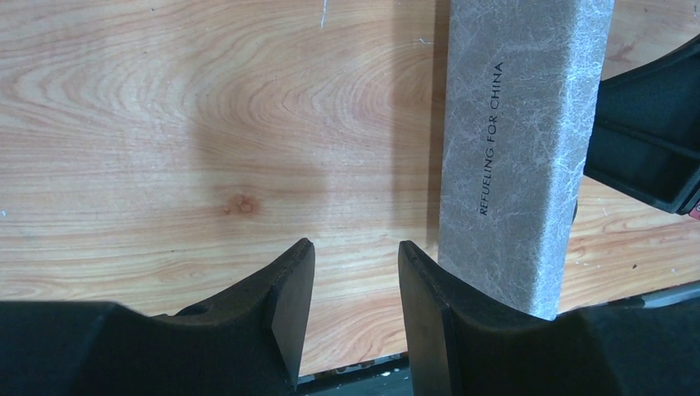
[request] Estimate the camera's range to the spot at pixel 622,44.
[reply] 23.5 cm, roughly.
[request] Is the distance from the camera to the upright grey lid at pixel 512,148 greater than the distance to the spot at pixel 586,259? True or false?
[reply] False.
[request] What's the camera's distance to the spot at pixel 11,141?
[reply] I'd say 13.9 cm.
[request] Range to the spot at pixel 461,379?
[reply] The spot at pixel 461,379 sits about 6.1 cm away.
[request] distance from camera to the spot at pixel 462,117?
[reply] Roughly 16.9 cm from the viewpoint.
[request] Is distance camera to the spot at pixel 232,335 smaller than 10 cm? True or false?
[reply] True.
